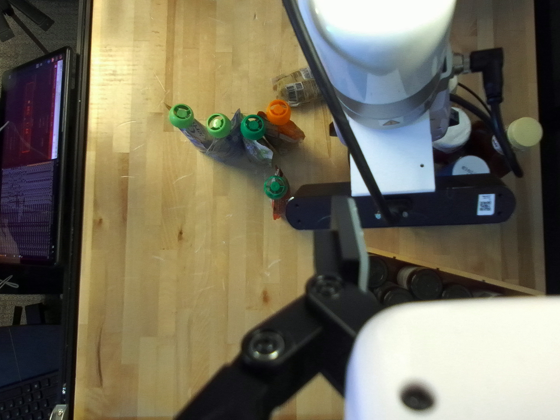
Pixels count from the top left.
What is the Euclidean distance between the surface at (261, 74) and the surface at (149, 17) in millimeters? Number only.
219
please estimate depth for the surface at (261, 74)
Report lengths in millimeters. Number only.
697
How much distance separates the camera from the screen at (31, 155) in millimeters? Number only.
733
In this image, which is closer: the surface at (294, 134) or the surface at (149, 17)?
surface at (294, 134)
